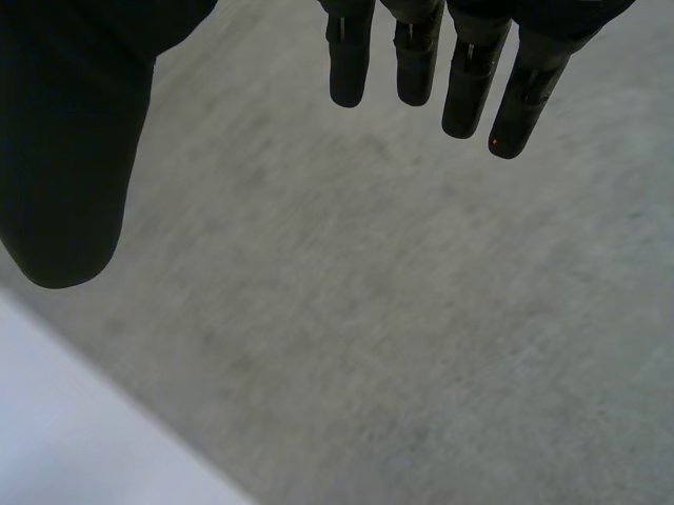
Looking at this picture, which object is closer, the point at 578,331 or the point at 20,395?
the point at 20,395

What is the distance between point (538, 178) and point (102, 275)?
730mm

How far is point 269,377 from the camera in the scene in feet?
2.248

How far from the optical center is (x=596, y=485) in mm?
748

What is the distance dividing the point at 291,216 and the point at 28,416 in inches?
16.98

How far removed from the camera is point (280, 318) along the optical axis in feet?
2.232

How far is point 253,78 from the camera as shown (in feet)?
2.126

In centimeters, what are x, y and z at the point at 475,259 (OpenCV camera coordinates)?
(24.1, 1.7, 70.4)

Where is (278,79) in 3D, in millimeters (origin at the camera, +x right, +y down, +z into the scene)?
(-86, -268, 652)

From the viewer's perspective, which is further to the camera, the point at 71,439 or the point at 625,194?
the point at 625,194

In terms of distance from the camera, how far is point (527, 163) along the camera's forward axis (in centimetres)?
70.1

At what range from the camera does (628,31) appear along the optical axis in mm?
702

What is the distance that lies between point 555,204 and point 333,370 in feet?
1.555

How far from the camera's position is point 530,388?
0.728 metres

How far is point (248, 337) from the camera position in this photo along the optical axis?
67.6 centimetres

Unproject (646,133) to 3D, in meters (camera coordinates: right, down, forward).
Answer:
(0.540, -0.201, 0.710)

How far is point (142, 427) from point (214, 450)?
0.406ft

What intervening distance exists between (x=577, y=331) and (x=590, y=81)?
433mm

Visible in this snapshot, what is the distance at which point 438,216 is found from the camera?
693 millimetres

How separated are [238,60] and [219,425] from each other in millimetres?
588
